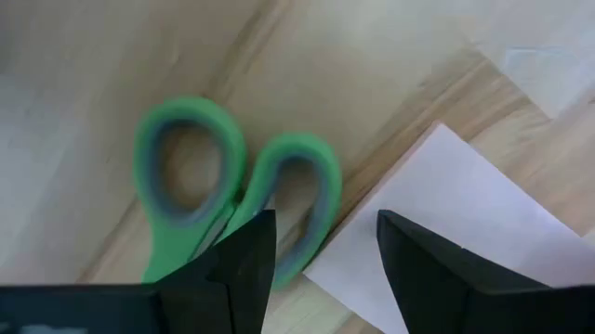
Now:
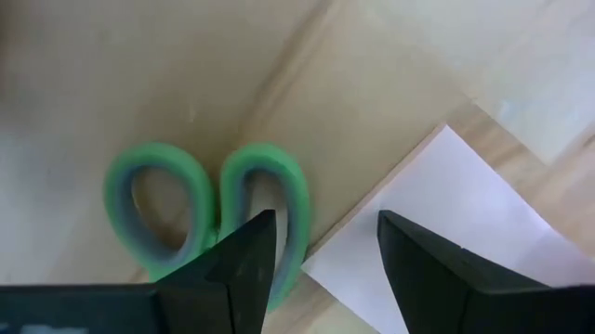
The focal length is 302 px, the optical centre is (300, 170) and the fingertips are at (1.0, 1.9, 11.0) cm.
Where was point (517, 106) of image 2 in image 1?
[522, 53]
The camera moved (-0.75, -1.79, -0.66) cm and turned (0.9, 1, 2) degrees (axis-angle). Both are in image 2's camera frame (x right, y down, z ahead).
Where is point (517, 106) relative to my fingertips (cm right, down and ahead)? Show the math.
Same point in image 1: (522, 53)
Lens distortion: small
Corrected for the turn = (522, 53) rotated by (-0.9, -1, -2) degrees = (509, 52)
Shift in y = 52 - 106 = -54 px
Pixels from centre = 52 - 170 = -118 px
Depth = (focal length * move down - pixels from centre * move ahead) / shift = (302 * (-1.79) - (-118) * (-0.66)) / (-54) = (-540.58 - 77.88) / (-54) = -618.46 / (-54) = 11.5 cm
Right of the camera ~ 8.4 cm
Down from the camera ~ -2.5 cm
Offset = (right, down, depth) - fingertips = (8.4, -2.5, 11.5) - (1.0, 1.9, 11.0) = (7.4, -4.4, 0.5) cm
If I closed now, would that point be between the fingertips? no
